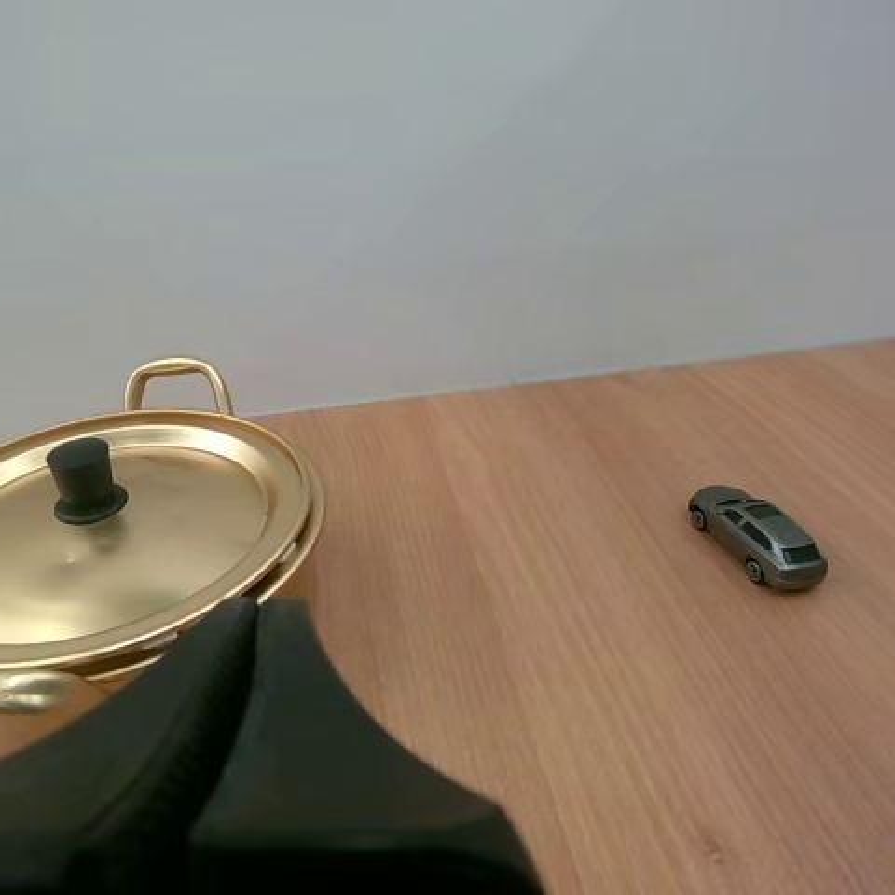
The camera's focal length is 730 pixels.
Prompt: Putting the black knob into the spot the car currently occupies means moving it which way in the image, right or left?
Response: right

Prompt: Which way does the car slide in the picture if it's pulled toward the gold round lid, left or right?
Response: left

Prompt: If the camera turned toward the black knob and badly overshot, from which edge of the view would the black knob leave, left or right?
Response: right

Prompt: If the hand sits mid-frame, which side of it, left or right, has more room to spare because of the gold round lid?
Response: right

